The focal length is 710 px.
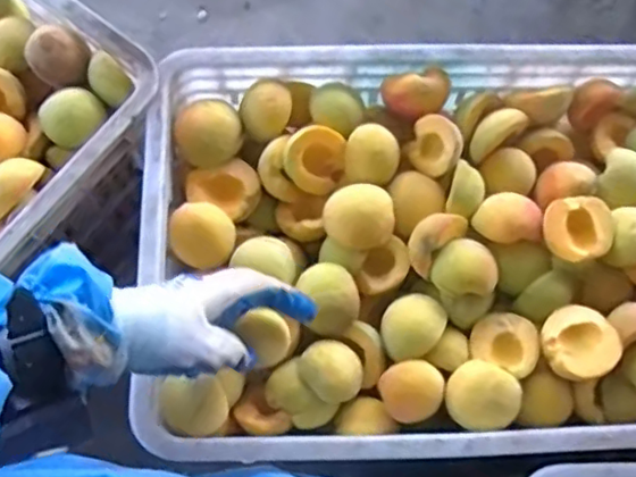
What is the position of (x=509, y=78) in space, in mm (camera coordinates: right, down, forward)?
(186, -155, 689)

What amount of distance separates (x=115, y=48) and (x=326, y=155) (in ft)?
0.71

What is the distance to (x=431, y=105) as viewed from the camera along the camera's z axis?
67.1 cm

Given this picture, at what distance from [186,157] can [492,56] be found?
11.92 inches

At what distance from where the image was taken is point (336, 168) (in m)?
0.66

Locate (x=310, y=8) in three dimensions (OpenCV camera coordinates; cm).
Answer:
(-1.0, -32.7, 100.7)

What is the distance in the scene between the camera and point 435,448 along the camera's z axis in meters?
0.55

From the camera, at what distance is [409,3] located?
3.322 ft

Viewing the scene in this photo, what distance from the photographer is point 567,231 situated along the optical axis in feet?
2.01

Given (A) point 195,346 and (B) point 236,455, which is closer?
(A) point 195,346

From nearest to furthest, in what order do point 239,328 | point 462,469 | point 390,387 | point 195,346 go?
1. point 195,346
2. point 239,328
3. point 390,387
4. point 462,469

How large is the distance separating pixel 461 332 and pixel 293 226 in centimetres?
18.0

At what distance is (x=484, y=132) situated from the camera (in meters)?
0.66

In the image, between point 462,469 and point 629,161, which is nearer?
point 629,161

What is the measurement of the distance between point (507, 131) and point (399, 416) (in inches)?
10.89

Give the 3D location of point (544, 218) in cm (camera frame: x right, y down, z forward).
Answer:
(19.8, -1.7, 62.1)

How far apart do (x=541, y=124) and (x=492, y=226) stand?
0.425 ft

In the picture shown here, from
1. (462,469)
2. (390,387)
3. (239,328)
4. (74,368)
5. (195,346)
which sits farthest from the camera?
(462,469)

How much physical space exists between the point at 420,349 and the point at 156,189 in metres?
0.26

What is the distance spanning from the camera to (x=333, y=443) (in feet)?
1.82

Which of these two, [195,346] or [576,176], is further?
[576,176]

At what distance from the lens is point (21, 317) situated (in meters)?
0.40

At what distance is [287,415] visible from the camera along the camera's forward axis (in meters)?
0.60
